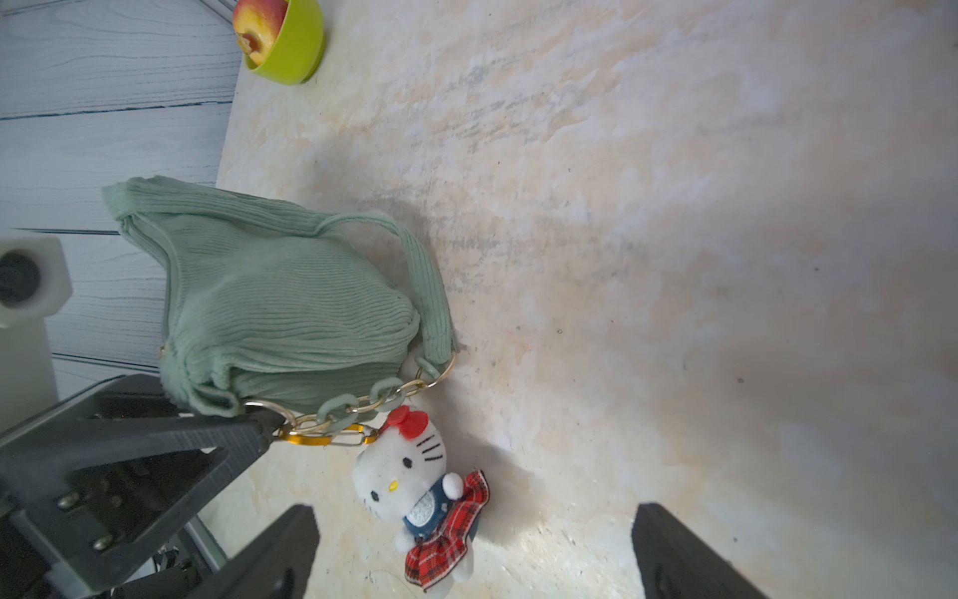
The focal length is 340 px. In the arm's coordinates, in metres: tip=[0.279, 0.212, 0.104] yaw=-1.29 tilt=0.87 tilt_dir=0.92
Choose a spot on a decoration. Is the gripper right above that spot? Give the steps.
Decoration: at (401, 474)
Going straight down, the gripper lands at: (581, 456)
Gap right in the picture ≈ -0.079 m
Gap up in the picture ≈ -0.011 m
Picture right, in the arm's axes = (cos(yaw), sin(yaw)) = (cos(-1.29), sin(-1.29)) = (0.277, -0.961)
Picture up, in the arm's axes = (-sin(yaw), cos(yaw)) = (0.961, 0.277)
Move = gap right × picture right + gap up × picture up = -0.079 × (0.277, -0.961) + (-0.011) × (0.961, 0.277) = (-0.032, 0.073) m
Target = tip + move = (0.279, 0.212) + (-0.032, 0.073) = (0.247, 0.285) m
Distance to move = √((-0.032)² + 0.073²) = 0.080 m
Lined up (within 0.02 m)? 0.080 ≥ 0.02, so no
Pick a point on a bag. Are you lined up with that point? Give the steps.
Bag: at (290, 305)
Going straight down, the gripper lands at: (581, 456)
Gap right in the picture ≈ -0.121 m
Gap up in the picture ≈ 0.070 m
Picture right, in the arm's axes = (cos(yaw), sin(yaw)) = (cos(-1.29), sin(-1.29)) = (0.277, -0.961)
Picture up, in the arm's axes = (-sin(yaw), cos(yaw)) = (0.961, 0.277)
Move = gap right × picture right + gap up × picture up = -0.121 × (0.277, -0.961) + 0.070 × (0.961, 0.277) = (0.034, 0.136) m
Target = tip + move = (0.279, 0.212) + (0.034, 0.136) = (0.313, 0.348) m
Distance to move = √(0.034² + 0.136²) = 0.140 m
Lined up (within 0.02 m)? 0.140 ≥ 0.02, so no
